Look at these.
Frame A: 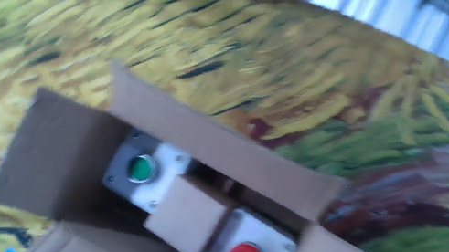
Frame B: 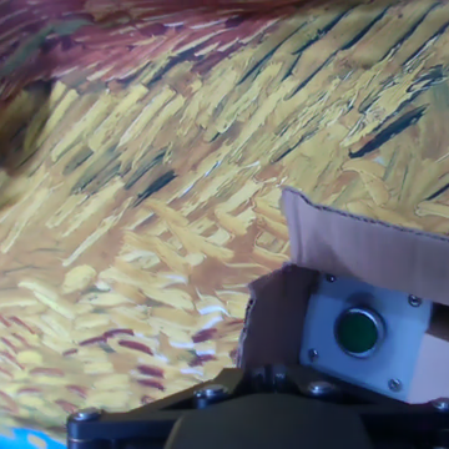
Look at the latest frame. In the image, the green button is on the right.
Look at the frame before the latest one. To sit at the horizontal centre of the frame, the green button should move right.
